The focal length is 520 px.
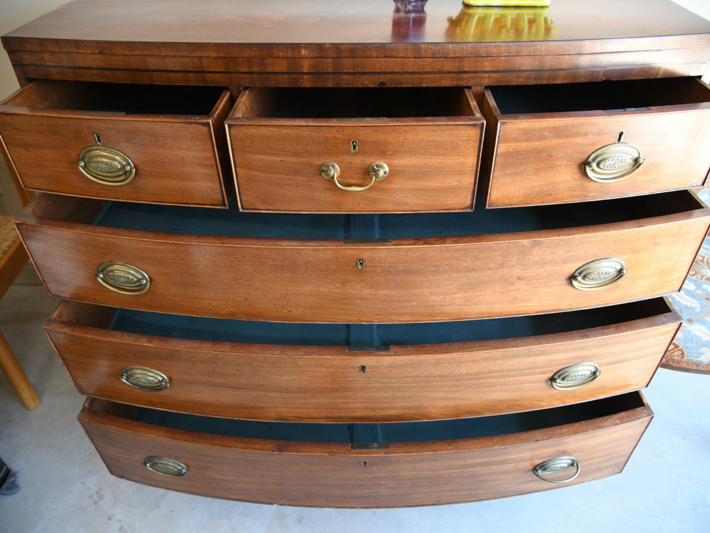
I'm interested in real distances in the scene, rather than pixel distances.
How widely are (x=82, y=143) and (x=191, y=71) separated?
17 cm

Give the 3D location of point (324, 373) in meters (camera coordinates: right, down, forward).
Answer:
(-0.05, 0.18, 0.86)

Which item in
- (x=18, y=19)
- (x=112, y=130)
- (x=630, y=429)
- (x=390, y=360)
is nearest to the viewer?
(x=112, y=130)

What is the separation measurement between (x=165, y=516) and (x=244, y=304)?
2.24 feet

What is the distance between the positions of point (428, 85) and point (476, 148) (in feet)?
0.39

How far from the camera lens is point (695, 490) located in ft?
3.97

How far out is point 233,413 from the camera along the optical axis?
940mm

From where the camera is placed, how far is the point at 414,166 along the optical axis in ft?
2.21

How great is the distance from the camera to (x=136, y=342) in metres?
0.85

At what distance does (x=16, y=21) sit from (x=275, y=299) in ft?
3.36

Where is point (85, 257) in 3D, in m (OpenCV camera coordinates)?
(-0.41, -0.01, 0.79)

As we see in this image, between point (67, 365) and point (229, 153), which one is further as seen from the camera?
point (67, 365)

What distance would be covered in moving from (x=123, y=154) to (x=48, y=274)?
28 cm

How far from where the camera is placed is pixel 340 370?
2.78ft

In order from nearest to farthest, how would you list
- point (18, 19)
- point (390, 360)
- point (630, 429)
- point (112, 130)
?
1. point (112, 130)
2. point (390, 360)
3. point (630, 429)
4. point (18, 19)

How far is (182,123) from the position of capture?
642 millimetres

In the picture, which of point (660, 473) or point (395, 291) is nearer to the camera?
point (395, 291)

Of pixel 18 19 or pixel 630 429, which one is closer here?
pixel 630 429

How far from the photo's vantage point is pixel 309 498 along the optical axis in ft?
3.43

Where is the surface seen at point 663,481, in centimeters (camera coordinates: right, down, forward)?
(74, 51, 123)

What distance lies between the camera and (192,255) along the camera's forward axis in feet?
2.47

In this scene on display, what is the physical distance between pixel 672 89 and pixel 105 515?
1.42m

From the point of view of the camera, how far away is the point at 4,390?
1449mm
